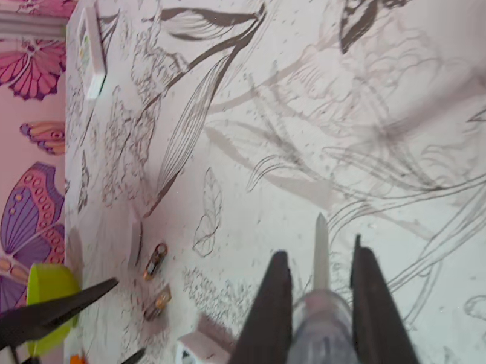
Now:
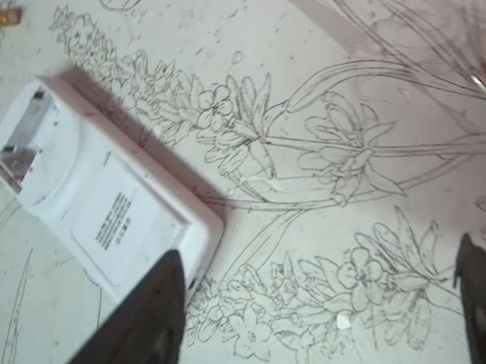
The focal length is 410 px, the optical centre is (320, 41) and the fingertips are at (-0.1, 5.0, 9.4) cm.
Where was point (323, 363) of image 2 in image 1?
out of view
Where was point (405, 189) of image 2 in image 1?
[412, 322]
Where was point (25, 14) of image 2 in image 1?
[171, 288]
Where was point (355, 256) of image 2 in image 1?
out of view
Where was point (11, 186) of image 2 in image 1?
out of view
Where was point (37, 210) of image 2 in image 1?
out of view
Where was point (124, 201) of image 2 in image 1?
out of view
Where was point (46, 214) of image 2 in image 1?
out of view
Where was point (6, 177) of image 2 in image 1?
out of view
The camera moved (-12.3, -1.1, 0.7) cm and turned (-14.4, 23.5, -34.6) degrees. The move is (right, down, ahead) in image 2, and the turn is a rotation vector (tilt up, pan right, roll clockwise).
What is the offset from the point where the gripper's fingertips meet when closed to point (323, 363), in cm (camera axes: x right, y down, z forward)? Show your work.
Same point in image 1: out of view, so can't triangulate
Depth: about 17.0 cm
Right of the camera: about 0.1 cm
Down from the camera: about 12.6 cm
Offset = (right, down, depth) - fingertips = (0.1, 12.6, 17.0) - (-0.1, 5.0, 9.4) = (0.2, 7.6, 7.6) cm
Would the fingertips close on that exact spot? no
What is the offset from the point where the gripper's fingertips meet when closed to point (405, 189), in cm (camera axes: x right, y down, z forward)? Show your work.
Same point in image 1: (412, 322)
Lens distortion: small
Without the rotation = (412, 322) rotated by (14.4, -23.5, 34.6) degrees = (113, 161)
Parallax in x = 113 - 405 = -292 px
Pixels from centre = 113 - 320 = -207 px
Depth = (focal length * move right - pixels from centre * move ahead) / parallax = (410 * (-12.3) - (-207) * 0.7) / (-292) = (-5043 - (-144.9)) / (-292) = -4898.1 / (-292) = 16.8 cm
Right of the camera: about 3.5 cm
Down from the camera: about 5.7 cm
Offset = (right, down, depth) - fingertips = (3.5, 5.7, 16.8) - (-0.1, 5.0, 9.4) = (3.6, 0.7, 7.4) cm
Would the fingertips close on that exact spot? no
